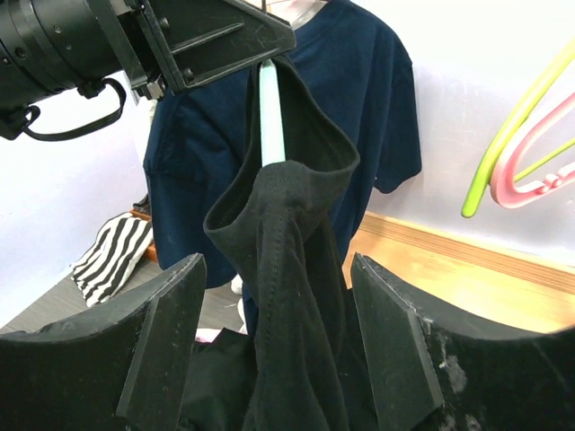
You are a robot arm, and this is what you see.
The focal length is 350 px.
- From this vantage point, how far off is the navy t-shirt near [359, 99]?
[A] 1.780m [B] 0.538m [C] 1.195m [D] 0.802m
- B
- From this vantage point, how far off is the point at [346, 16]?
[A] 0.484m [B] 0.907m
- A
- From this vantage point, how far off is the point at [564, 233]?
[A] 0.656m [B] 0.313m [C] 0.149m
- A
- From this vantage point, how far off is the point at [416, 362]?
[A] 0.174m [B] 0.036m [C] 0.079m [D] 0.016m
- C
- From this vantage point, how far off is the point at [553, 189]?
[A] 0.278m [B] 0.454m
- A
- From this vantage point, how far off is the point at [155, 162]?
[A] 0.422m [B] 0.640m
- A
